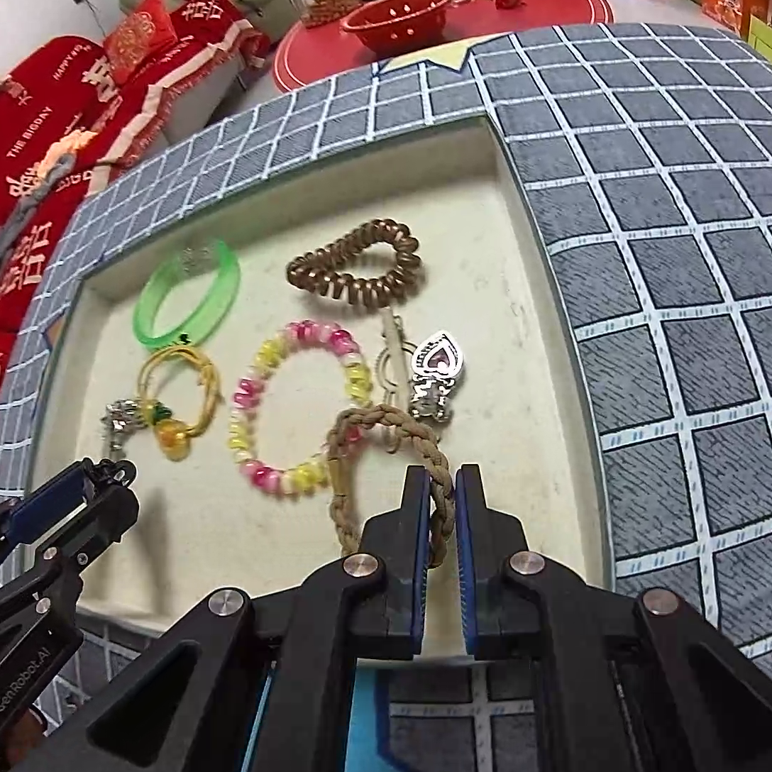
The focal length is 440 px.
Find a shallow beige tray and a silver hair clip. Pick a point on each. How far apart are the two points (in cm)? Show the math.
Shallow beige tray: pixel (207, 531), depth ≈ 15.9 cm
Silver hair clip: pixel (436, 364), depth ≈ 16.2 cm
Gap in the image plane ≈ 12.0 cm
Depth gap = 16.2 - 15.9 = 0.3 cm
Straight-line distance = sqrt(gap in the image plane^2 + depth gap^2) = sqrt(12.0^2 + 0.3^2) = 12.0 cm
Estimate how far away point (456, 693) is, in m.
0.115
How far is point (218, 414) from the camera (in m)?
0.182
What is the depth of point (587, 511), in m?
0.125
